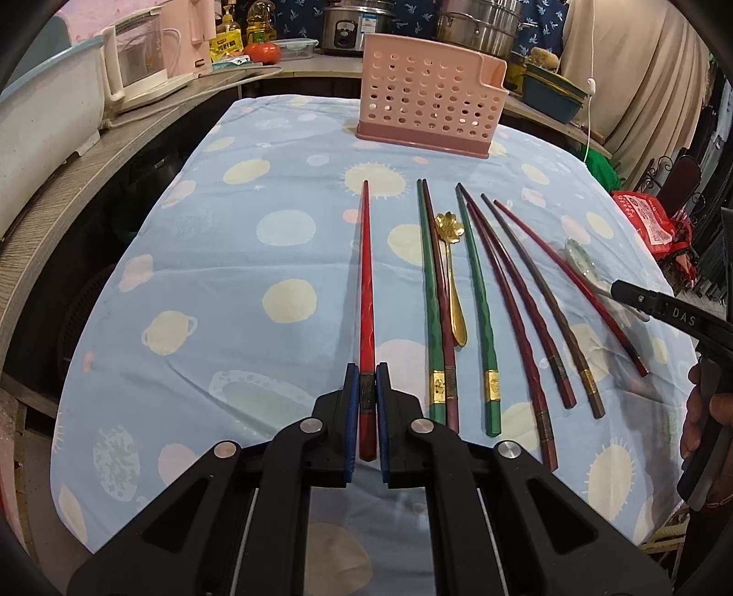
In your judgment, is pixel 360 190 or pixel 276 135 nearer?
pixel 360 190

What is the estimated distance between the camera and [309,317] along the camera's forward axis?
16.9 centimetres

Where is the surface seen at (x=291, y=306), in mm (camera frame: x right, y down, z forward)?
(-47, 5, 172)

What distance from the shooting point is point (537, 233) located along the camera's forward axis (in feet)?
0.800

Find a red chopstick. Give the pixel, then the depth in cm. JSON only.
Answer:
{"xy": [365, 274], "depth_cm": 18.6}

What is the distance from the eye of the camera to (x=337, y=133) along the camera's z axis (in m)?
0.327

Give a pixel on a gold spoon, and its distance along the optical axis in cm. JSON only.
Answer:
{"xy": [451, 274], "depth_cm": 19.9}

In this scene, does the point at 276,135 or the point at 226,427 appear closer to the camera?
the point at 226,427

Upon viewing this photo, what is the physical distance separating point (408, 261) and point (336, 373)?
98 mm

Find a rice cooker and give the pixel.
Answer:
(352, 23)

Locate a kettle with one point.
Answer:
(137,55)

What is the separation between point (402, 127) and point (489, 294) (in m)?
0.243

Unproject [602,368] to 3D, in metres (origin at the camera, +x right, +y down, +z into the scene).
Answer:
(0.187, 0.057, 0.161)

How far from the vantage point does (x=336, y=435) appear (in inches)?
2.85

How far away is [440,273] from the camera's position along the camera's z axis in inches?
7.68

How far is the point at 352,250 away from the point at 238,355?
108 millimetres

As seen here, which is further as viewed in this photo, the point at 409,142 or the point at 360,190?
the point at 409,142

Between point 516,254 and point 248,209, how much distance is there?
9.36 inches

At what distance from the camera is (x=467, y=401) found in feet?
0.480

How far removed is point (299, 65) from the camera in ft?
1.772

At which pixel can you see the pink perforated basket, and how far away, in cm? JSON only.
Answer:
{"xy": [430, 106], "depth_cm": 27.7}

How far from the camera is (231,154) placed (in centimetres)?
28.6
